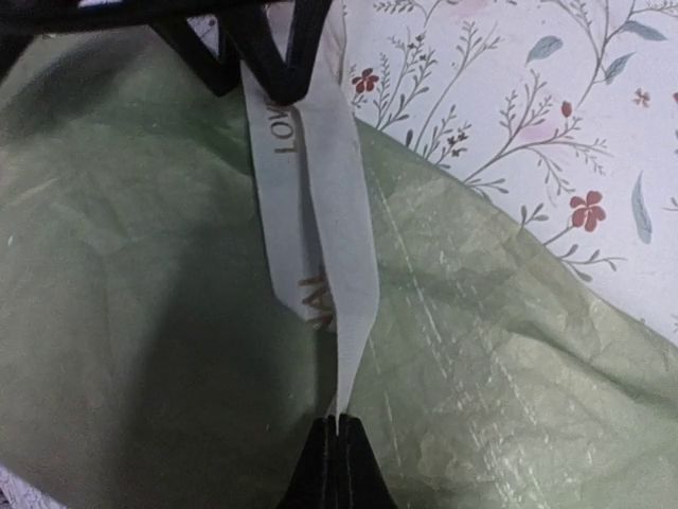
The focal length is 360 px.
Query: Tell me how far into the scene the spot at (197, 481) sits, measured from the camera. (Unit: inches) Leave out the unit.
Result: 4
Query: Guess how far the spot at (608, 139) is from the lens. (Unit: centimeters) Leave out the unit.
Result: 13
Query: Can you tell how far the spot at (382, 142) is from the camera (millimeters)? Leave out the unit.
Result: 134
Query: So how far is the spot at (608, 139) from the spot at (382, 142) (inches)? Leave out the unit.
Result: 4
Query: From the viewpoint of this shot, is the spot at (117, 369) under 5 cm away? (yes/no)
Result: no
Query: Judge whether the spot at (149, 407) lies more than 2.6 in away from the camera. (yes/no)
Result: yes
